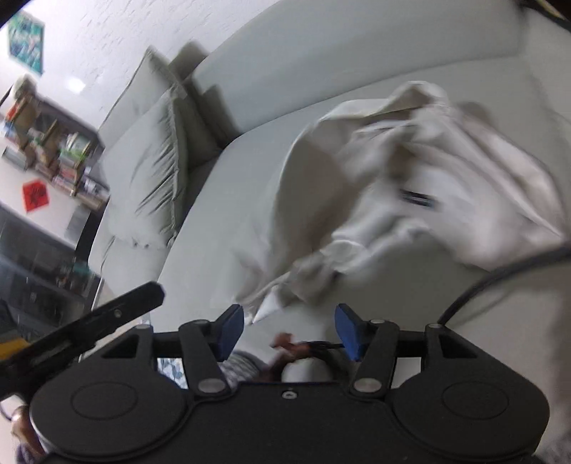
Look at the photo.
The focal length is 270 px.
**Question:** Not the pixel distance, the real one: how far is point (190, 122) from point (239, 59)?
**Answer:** 237 millimeters.

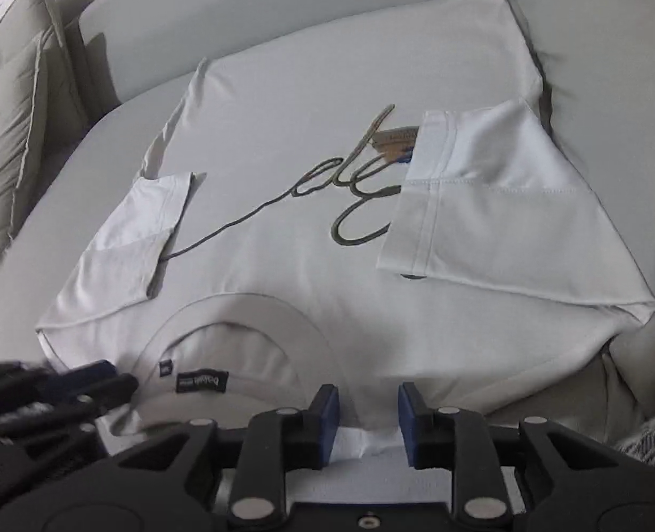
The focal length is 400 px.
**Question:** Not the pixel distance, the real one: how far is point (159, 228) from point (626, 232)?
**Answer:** 347 millimeters.

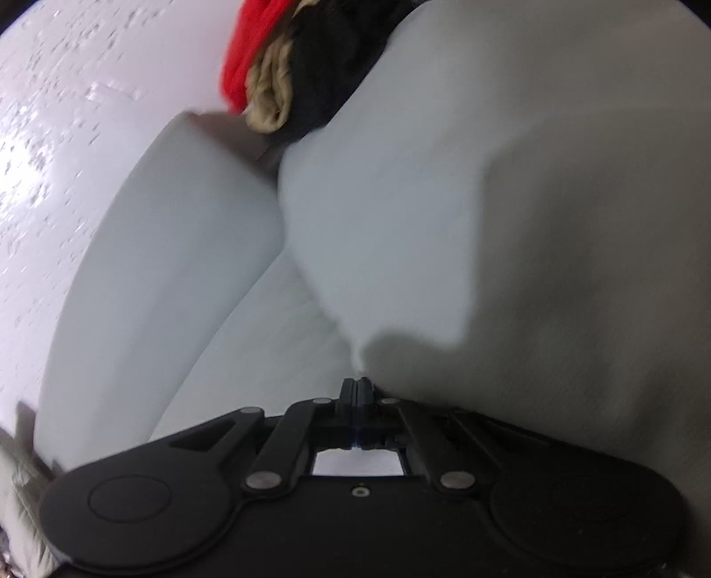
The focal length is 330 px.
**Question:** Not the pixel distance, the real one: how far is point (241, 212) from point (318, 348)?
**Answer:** 243 millimeters.

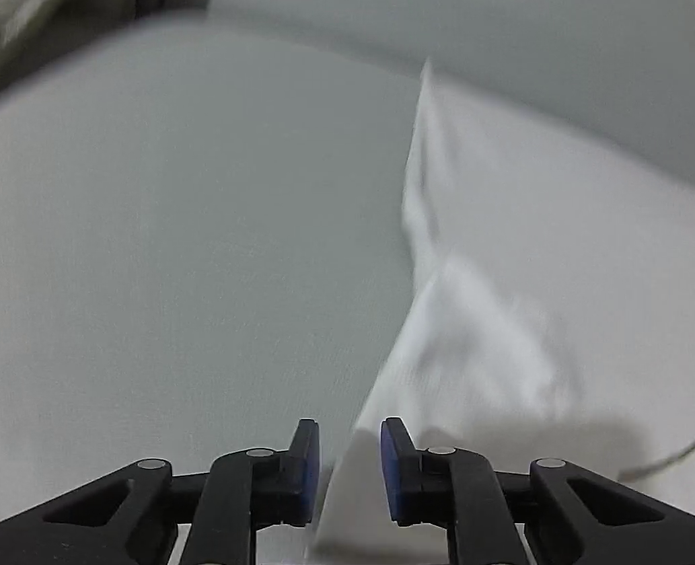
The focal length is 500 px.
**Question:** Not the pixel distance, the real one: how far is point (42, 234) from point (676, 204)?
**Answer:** 599 millimeters.

